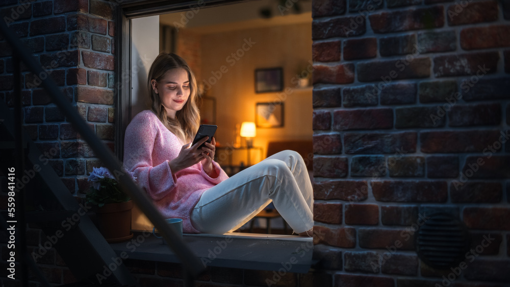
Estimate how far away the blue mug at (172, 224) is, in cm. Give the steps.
Edge pixels: (152, 231), (182, 231)
Actual size: about 13.2 cm
Apparent size = 182 - 152 = 30 px
Focal length: about 410 px
Distance = focal length * actual size / apparent size = 410 * 13.2 / 30 = 180.4 cm
